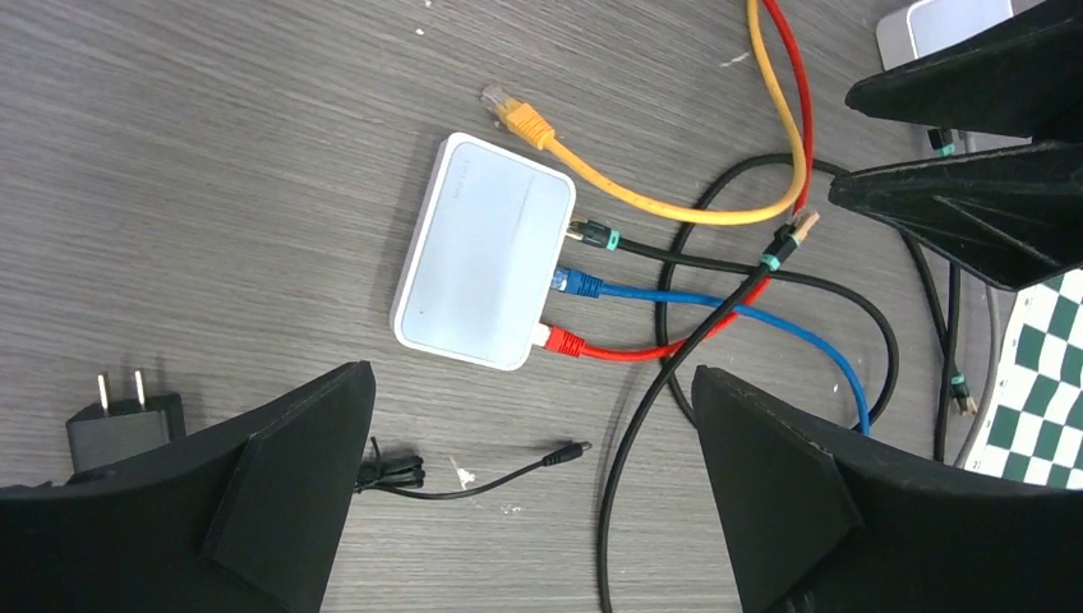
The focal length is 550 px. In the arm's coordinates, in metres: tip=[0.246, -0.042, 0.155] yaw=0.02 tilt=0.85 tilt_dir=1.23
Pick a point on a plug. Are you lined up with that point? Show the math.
Plug: pixel (118, 428)
Going straight down, the gripper lands at: (436, 323)
Gap right in the picture ≈ -0.129 m
Gap up in the picture ≈ -0.035 m
Picture right, in the arm's axes = (cos(yaw), sin(yaw)) = (cos(0.02), sin(0.02)) = (1.000, 0.020)
Picture up, in the arm's axes = (-sin(yaw), cos(yaw)) = (-0.020, 1.000)
Move = gap right * picture right + gap up * picture up = -0.129 * (1.000, 0.020) + (-0.035) * (-0.020, 1.000) = (-0.128, -0.038) m
Target = tip + move = (0.246, -0.042) + (-0.128, -0.038) = (0.118, -0.080) m
Length of the move = sqrt((-0.128)^2 + (-0.038)^2) = 0.134 m
Lined up (within 0.02 m)? 0.134 >= 0.02, so no
